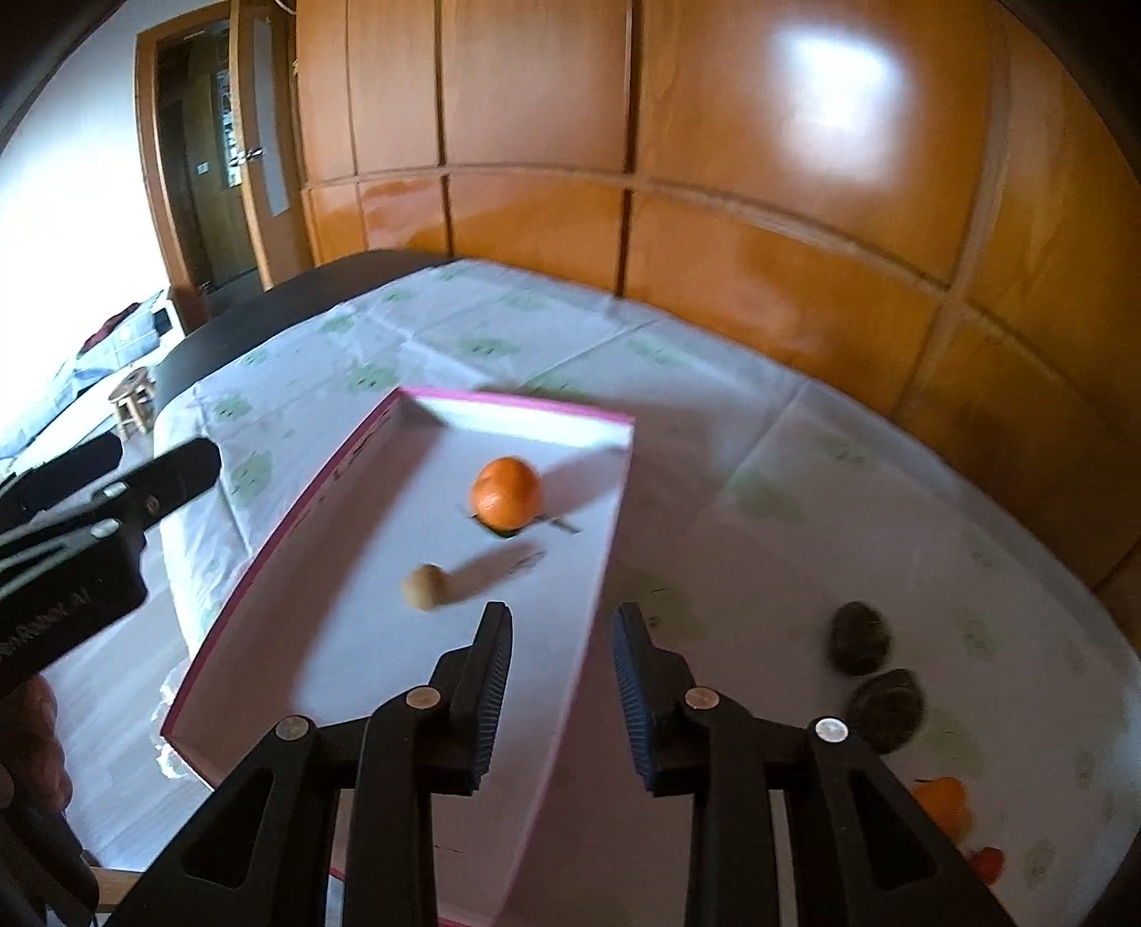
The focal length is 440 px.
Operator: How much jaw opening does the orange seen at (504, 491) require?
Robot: 4 cm, roughly.
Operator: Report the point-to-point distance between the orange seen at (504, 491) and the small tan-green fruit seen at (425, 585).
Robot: It's about 7 cm.
